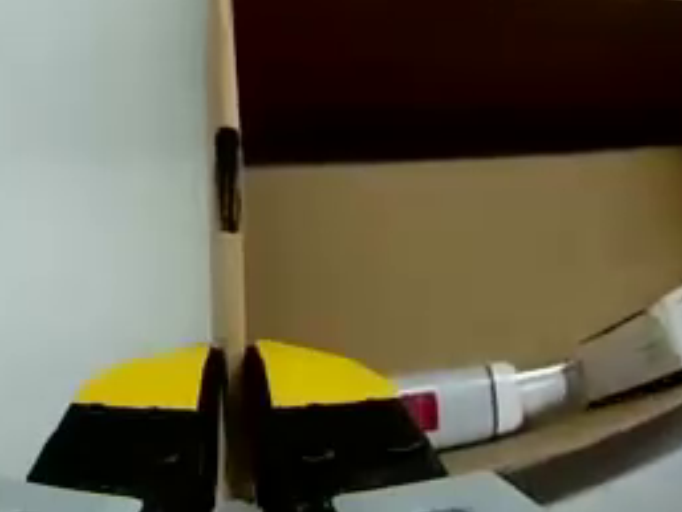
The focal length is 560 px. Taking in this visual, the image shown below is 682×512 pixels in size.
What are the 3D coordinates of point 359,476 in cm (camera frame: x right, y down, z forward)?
(0.4, 3.2, 7.7)

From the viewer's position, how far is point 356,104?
0.226 meters

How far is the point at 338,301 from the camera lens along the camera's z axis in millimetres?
217

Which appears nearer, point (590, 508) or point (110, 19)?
point (590, 508)

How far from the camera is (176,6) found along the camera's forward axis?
253 mm

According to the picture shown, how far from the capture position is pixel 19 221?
0.200m

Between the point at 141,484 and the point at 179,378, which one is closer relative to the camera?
the point at 141,484

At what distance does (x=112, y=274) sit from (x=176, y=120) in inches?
2.94

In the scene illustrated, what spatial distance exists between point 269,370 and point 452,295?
13.8cm

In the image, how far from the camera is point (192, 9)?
0.254m

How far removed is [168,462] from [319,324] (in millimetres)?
137

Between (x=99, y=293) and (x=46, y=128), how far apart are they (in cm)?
8.0

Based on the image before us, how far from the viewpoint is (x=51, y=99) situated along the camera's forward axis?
220 millimetres

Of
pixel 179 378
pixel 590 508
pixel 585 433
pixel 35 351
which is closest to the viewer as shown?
pixel 179 378

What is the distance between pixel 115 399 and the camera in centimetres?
9.1

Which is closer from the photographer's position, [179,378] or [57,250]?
[179,378]

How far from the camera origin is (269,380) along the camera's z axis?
3.91 inches

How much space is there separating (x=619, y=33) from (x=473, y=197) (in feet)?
0.327

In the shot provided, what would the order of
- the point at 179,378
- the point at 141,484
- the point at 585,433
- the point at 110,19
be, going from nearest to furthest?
the point at 141,484, the point at 179,378, the point at 585,433, the point at 110,19

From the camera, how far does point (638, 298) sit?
24.7 cm

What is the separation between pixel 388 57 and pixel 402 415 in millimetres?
150

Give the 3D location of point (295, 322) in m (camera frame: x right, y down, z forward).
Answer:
(-0.016, 0.025, 0.210)

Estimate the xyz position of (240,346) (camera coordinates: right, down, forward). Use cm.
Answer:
(-2.1, 2.0, 11.8)
